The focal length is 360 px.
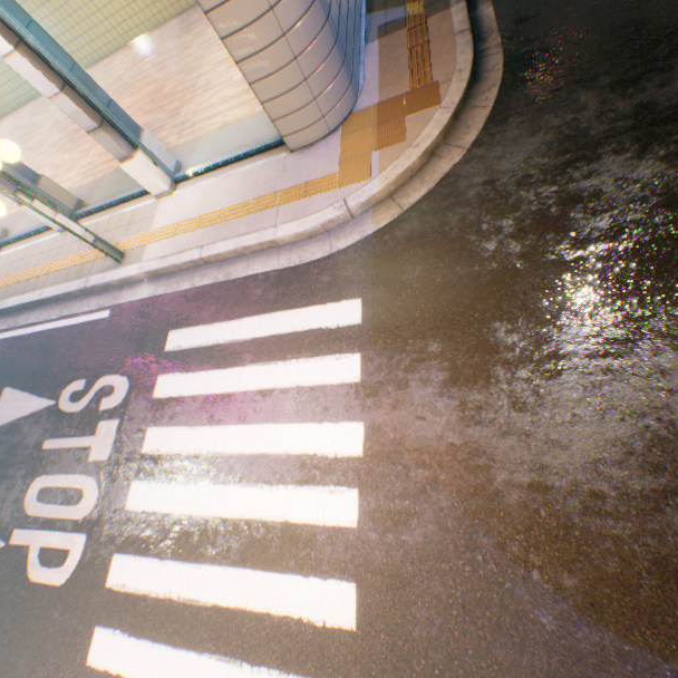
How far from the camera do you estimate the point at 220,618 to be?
3.63 m

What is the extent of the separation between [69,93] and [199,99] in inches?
129

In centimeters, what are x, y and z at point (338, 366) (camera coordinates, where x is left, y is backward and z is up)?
(0, -419, -32)

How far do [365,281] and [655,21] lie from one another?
470 centimetres

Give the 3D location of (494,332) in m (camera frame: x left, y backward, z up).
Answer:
(-1.59, -3.62, 0.06)

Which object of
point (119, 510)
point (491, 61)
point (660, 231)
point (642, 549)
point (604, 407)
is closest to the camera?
point (642, 549)

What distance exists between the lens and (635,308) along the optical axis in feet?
10.5

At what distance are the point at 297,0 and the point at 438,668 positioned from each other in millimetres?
6852

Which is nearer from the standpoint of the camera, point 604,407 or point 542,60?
point 604,407

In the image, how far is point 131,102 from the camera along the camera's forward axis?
943cm

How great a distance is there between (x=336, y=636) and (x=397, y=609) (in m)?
0.62

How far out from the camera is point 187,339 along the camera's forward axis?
5.39 m

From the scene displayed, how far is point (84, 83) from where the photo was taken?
17.8ft

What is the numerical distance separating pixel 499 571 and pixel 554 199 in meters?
3.75

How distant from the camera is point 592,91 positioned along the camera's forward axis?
4.23 metres

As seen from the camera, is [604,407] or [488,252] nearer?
[604,407]

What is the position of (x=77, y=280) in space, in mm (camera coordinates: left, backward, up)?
(5010, -6932, 1126)

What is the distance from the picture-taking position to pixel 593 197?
3738 millimetres

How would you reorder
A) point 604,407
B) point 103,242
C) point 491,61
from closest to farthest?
1. point 604,407
2. point 491,61
3. point 103,242

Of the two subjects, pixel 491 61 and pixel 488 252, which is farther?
pixel 491 61

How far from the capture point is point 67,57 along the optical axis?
524 centimetres

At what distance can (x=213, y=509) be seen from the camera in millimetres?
4127

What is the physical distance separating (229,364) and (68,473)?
299 cm
